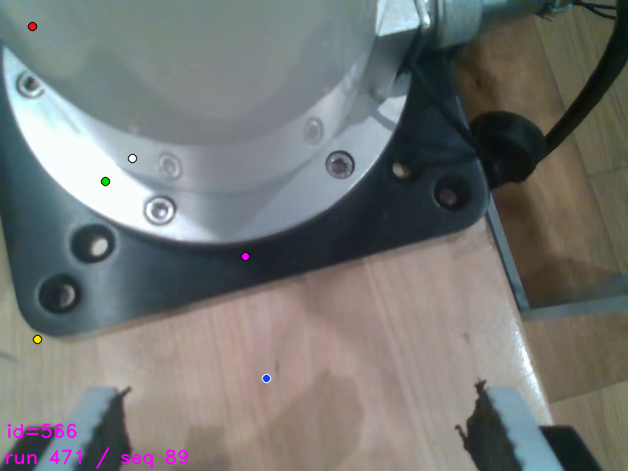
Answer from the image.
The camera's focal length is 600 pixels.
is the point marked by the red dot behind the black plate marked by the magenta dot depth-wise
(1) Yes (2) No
2
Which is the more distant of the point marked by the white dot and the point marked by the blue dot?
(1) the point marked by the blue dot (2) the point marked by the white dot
1
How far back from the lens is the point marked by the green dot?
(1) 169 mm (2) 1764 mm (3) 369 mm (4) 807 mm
1
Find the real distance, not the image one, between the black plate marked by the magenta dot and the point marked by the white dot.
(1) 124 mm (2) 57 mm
2
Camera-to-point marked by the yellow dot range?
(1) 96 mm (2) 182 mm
2
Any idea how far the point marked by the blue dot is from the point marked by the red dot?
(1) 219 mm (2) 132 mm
2
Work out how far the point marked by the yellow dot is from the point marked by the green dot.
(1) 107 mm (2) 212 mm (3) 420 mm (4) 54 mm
4
